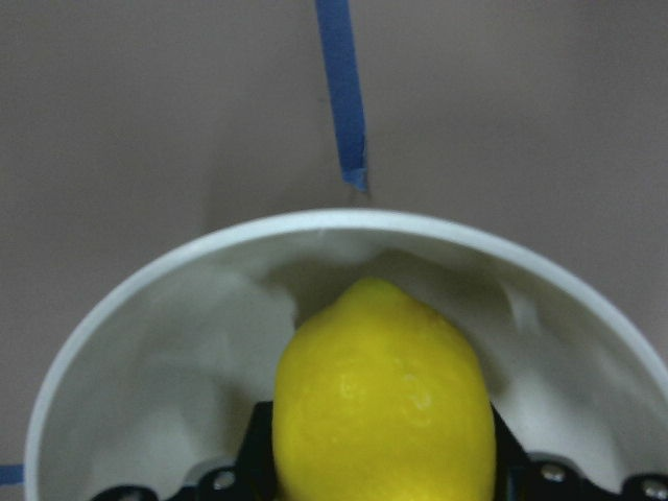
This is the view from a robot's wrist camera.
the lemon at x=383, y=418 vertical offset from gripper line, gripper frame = Up: 2.4 cm.
